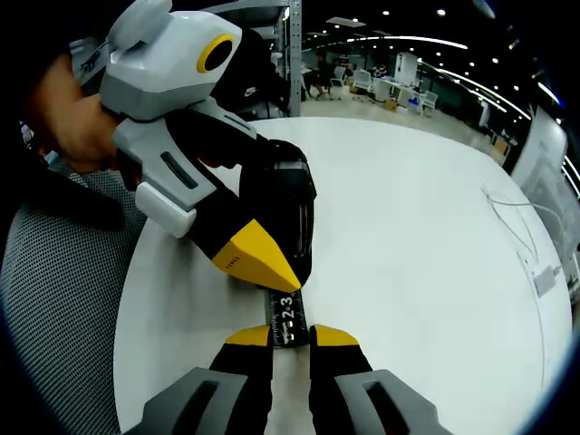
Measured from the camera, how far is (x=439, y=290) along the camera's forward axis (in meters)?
0.137

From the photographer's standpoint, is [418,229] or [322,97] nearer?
[418,229]

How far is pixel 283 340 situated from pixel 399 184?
24.1 centimetres

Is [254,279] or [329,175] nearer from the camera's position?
[254,279]

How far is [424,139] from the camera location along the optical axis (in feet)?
1.238

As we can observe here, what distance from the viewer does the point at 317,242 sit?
174 millimetres

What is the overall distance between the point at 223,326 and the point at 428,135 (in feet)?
2.108

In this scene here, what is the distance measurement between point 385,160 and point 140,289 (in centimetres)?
37.3

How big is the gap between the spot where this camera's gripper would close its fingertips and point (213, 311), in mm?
66

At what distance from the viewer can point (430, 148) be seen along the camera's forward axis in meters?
0.340

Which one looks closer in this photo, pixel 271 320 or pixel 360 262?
pixel 271 320

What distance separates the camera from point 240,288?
0.148 m

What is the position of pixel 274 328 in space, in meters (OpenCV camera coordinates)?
(-0.011, 0.063, 0.114)

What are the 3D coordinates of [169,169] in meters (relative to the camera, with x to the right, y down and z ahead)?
(-0.066, -0.034, 0.085)

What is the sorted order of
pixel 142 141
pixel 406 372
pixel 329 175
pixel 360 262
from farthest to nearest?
pixel 329 175
pixel 360 262
pixel 406 372
pixel 142 141

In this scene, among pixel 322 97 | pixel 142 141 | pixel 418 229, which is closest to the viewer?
pixel 142 141

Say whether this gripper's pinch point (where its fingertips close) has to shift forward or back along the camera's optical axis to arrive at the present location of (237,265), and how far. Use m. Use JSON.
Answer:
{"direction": "back", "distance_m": 0.023}

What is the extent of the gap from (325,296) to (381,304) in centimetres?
4.7

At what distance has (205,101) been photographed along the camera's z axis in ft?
0.405

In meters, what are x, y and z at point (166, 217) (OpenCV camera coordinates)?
(-0.063, -0.008, 0.082)

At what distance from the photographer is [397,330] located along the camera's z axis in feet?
0.393

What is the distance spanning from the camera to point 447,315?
12.0 centimetres

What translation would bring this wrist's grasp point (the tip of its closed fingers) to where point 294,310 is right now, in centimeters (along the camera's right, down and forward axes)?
(-0.1, -0.7, 0.0)

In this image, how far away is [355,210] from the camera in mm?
199

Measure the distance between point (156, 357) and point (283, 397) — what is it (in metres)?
0.106

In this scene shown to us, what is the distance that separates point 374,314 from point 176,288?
0.555 ft

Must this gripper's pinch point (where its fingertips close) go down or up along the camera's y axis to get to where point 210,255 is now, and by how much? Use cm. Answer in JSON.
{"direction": "up", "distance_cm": 4.9}
